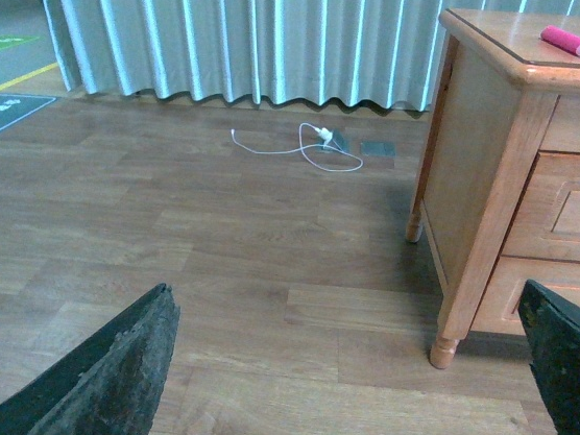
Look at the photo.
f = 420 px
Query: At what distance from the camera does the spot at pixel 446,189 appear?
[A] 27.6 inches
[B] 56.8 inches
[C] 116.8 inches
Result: [A] 27.6 inches
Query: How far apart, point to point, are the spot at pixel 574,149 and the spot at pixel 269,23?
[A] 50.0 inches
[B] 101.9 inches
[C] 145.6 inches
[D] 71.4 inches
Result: [A] 50.0 inches
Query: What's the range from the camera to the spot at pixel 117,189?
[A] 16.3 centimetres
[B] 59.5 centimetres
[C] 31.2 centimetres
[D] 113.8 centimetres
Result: [D] 113.8 centimetres
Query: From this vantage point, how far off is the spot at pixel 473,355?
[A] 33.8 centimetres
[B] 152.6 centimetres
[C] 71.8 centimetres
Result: [C] 71.8 centimetres
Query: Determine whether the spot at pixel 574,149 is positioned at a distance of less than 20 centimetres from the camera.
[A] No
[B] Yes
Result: [A] No
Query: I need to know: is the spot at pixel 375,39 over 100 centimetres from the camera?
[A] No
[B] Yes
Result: [B] Yes
